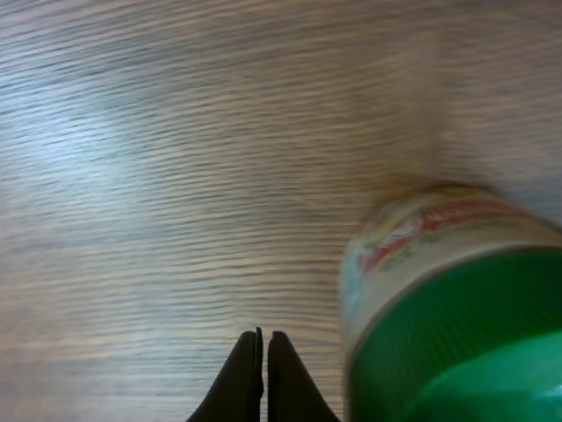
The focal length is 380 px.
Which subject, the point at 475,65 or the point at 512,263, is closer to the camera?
the point at 512,263

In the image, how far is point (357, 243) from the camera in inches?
4.91

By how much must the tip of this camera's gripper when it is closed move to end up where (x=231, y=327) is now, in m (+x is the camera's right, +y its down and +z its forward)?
(-0.015, 0.012, 0.055)

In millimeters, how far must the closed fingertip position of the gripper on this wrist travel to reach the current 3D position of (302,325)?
53

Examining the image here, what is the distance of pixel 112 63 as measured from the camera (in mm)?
130

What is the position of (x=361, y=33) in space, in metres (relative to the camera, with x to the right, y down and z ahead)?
(0.025, -0.055, 0.118)

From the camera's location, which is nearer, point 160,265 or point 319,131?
point 319,131

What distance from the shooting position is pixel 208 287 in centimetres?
14.7

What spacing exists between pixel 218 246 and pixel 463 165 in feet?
0.290

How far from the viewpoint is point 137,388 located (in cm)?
16.4

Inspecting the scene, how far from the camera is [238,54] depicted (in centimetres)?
12.4

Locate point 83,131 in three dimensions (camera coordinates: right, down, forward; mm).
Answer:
(-74, -29, 138)

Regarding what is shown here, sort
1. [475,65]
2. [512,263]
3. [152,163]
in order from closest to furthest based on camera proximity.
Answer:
[512,263] < [475,65] < [152,163]

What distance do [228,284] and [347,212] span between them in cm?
5.3

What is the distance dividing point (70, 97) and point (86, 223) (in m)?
0.048

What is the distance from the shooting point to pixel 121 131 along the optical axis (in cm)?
13.6

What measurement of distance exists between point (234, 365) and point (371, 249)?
0.052 metres

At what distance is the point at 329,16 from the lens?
0.118 metres

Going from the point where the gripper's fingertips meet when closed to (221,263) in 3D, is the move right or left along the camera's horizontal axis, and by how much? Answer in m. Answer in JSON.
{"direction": "left", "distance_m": 0.018}

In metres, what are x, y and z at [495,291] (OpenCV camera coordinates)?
(0.036, 0.013, 0.065)

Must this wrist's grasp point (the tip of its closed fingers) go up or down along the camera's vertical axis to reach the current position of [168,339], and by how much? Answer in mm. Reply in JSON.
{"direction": "down", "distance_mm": 19}

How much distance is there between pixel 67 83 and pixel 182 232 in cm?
6.8

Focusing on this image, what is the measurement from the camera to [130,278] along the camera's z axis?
151 mm

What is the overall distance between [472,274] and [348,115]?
2.79 inches

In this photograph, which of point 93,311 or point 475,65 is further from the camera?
point 93,311

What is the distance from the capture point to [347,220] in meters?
0.134

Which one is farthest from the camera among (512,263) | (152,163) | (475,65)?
(152,163)
